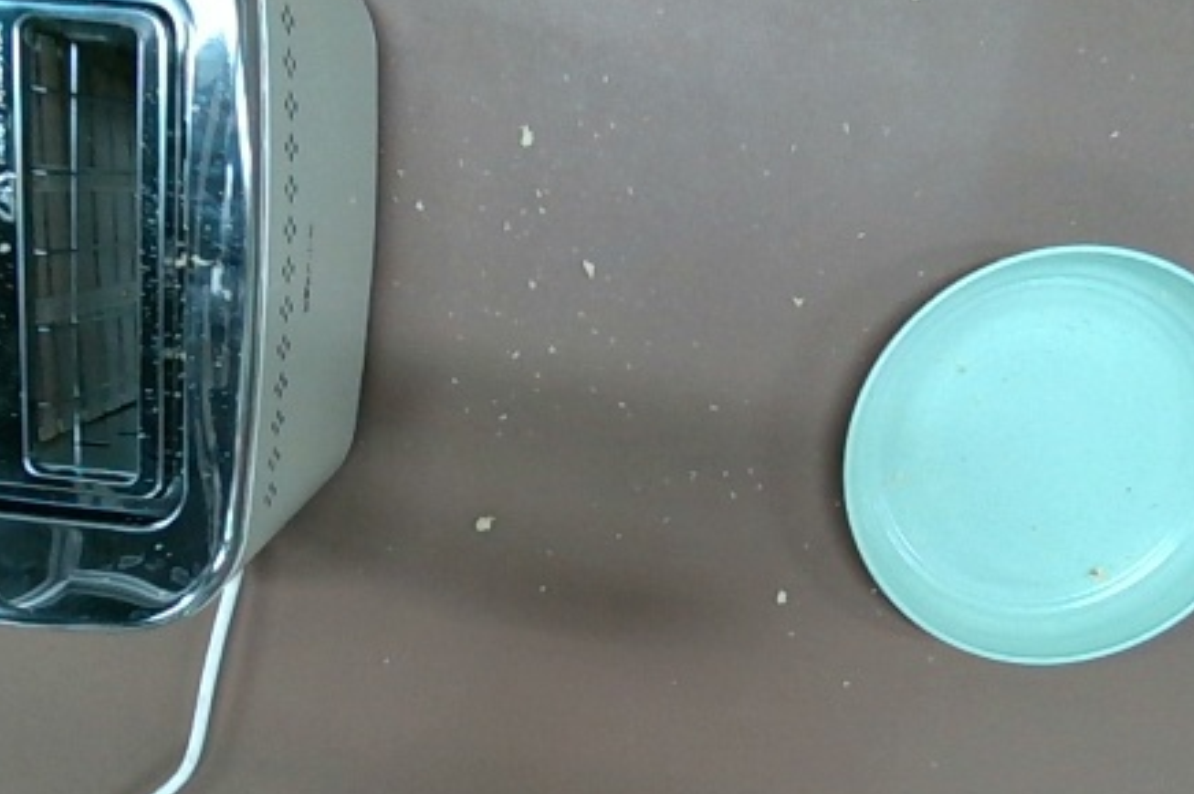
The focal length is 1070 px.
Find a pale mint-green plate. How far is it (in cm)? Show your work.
Location: (1063, 469)
Endpoints: (1062, 247), (1062, 661)
Apparent span = 661 − 247 = 414 px
True span ≈ 19.9 cm
Distance from the camera = focal length × true span ÷ apparent span = 1070 × 19.9 ÷ 414 = 51.4 cm
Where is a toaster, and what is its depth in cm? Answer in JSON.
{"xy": [162, 64], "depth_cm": 30.2}
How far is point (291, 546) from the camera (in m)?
0.528
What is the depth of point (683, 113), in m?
0.475
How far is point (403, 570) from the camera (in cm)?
52.9
